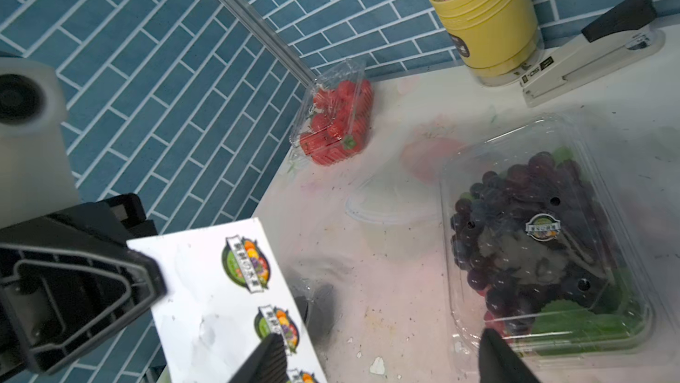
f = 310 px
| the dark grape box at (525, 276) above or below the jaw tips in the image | above |
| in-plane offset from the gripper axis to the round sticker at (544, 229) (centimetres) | right 14; down 7 |
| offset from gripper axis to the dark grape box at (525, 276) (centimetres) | right 12; down 10 |
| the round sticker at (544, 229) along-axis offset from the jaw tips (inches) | 6 |
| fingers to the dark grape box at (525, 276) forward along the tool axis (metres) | 0.13 |
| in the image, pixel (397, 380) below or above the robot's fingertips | below |
